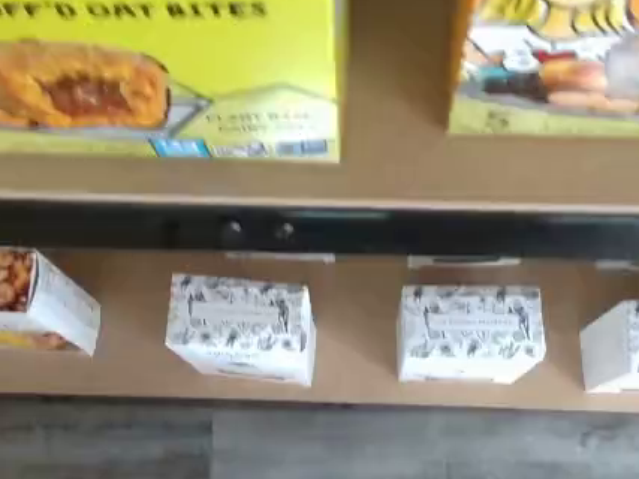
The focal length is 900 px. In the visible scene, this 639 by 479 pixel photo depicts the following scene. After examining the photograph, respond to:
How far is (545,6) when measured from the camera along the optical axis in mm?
247

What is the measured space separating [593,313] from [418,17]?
26.64 inches

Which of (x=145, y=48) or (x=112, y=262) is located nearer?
(x=145, y=48)

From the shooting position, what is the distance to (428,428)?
100.0 cm

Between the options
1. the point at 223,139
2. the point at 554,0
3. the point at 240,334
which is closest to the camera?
the point at 554,0

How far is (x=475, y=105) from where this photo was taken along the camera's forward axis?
306 mm

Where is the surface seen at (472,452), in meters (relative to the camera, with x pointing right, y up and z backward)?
(0.170, -0.237, -0.989)

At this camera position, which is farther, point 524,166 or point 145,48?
point 524,166

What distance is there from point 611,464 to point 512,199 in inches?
29.51

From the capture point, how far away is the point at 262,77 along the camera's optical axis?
0.888 ft

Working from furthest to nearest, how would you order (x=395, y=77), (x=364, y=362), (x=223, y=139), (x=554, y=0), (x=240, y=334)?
(x=364, y=362), (x=240, y=334), (x=395, y=77), (x=223, y=139), (x=554, y=0)

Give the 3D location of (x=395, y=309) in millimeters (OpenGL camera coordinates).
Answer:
(83, -75, -973)

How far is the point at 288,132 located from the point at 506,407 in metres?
0.70

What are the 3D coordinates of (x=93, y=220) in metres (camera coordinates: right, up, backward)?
(-0.088, 0.007, -0.355)

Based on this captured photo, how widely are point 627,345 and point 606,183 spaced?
1.625 feet

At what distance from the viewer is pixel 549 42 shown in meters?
0.26

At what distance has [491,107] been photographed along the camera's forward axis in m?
0.30

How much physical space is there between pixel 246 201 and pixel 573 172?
0.12 m

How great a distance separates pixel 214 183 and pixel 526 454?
0.76 m

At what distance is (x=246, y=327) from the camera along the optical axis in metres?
0.79

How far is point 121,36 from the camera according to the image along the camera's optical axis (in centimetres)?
25.3

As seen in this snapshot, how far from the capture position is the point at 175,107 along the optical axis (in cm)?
29.0

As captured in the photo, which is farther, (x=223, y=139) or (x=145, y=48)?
(x=223, y=139)
